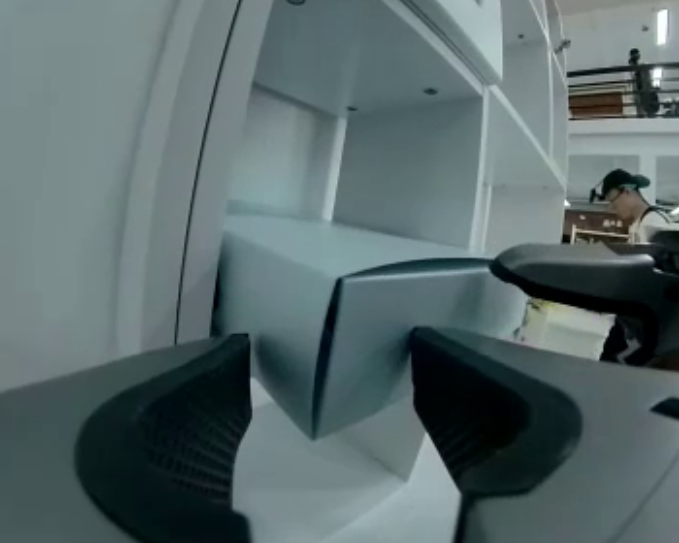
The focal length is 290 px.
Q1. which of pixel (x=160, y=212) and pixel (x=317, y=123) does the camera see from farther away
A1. pixel (x=317, y=123)

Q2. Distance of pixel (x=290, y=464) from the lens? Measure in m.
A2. 0.361 metres

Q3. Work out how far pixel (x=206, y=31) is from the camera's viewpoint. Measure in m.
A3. 0.092 metres

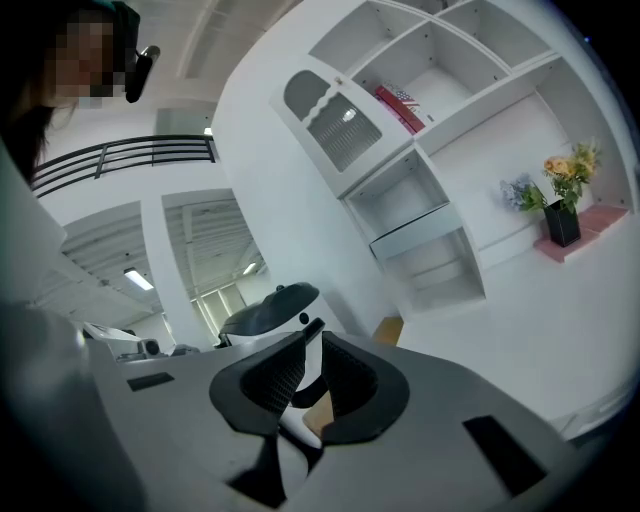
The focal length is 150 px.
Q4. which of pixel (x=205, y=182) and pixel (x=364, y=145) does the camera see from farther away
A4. pixel (x=205, y=182)

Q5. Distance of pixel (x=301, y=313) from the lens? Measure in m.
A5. 0.670 metres

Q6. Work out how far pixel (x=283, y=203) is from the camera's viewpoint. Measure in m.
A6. 1.074 metres

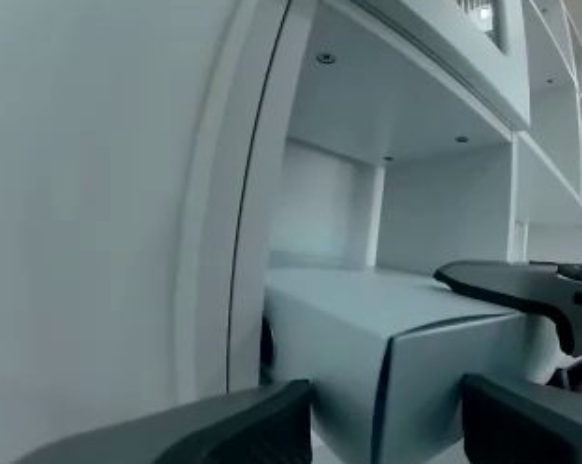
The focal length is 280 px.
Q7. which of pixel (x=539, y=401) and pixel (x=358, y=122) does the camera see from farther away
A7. pixel (x=358, y=122)

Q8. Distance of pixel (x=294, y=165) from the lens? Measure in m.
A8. 0.407 metres

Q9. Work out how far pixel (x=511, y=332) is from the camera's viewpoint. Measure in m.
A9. 0.084 metres

